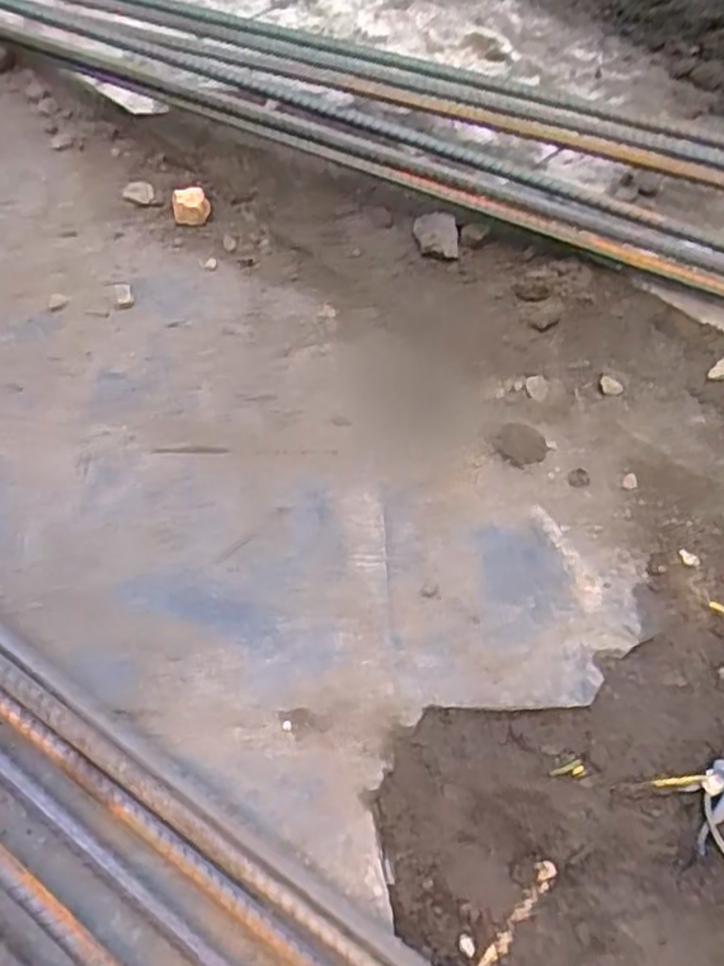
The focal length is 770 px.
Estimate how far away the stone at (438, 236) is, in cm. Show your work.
Endpoints: (435, 211), (435, 258)
Physical span: about 4.1 cm
Apparent span = 258 - 211 = 47 px
Depth = focal length * physical span / apparent span = 770 * 4.1 / 47 = 67.2 cm
